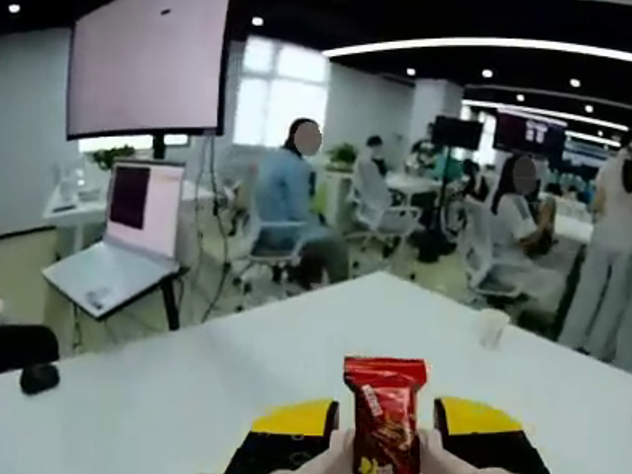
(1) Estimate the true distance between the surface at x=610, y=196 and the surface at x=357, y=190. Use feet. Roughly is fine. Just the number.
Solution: 7
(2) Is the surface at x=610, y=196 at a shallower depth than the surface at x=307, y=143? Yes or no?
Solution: Yes
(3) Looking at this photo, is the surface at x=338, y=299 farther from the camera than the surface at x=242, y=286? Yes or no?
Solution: No
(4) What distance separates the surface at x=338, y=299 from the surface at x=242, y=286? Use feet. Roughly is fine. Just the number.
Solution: 6
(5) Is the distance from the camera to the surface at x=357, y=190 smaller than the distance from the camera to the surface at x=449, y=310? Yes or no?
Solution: No
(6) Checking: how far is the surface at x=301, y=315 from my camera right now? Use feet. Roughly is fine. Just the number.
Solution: 3
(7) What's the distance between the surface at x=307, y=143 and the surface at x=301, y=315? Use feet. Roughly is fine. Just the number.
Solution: 5
